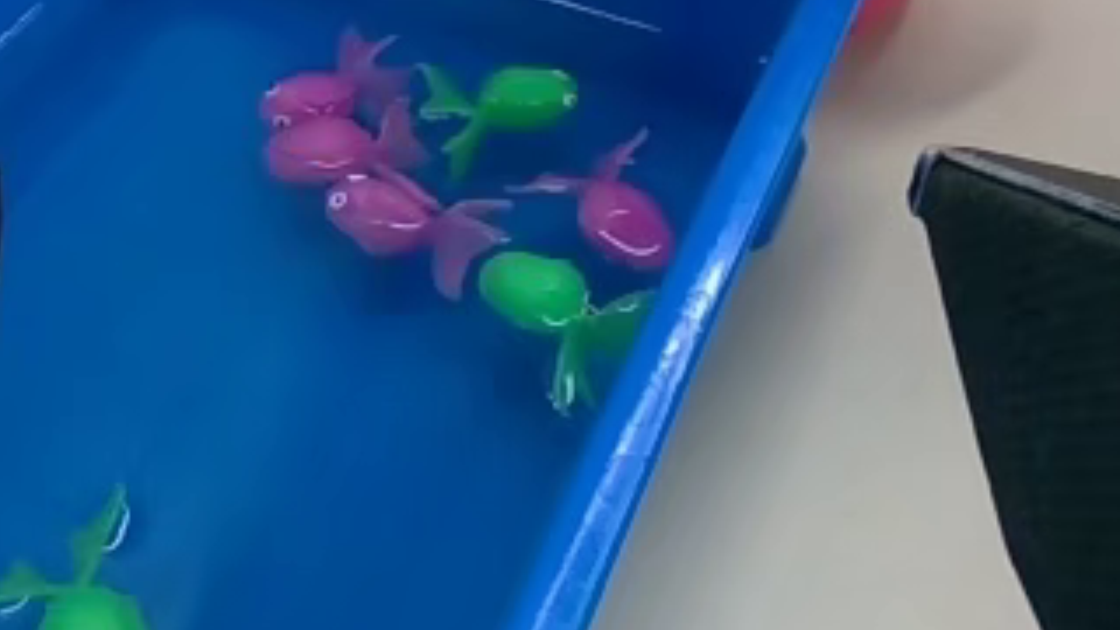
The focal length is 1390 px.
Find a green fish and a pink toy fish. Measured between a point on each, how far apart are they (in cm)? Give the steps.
Green fish: pixel (526, 99), depth ≈ 32.4 cm
Pink toy fish: pixel (386, 208), depth ≈ 30.0 cm
Gap across the image ≈ 4.2 cm
Depth gap = 32.4 - 30.0 = 2.4 cm
Distance = sqrt(gap across the image^2 + depth gap^2) = sqrt(4.2^2 + 2.4^2) = 4.8 cm
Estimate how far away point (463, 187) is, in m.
0.316
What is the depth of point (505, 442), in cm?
26.8
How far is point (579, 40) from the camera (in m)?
0.333
